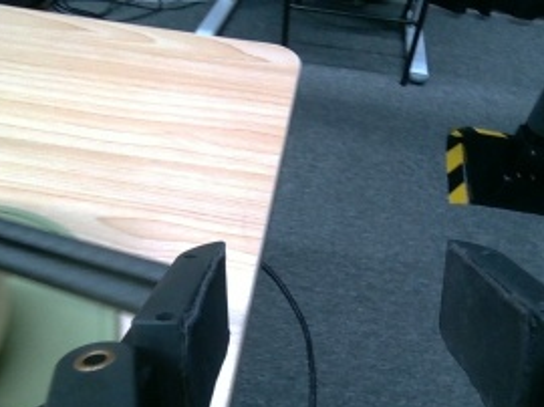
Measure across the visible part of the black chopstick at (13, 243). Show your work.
True size ≈ 1.3 cm
Opposite edges: (6, 271), (19, 224)
Size in the image = sqrt((19 - 6)^2 + (271 - 224)^2) = 49 px
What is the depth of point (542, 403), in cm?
7.0
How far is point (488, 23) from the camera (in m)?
1.893
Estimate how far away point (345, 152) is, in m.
1.276
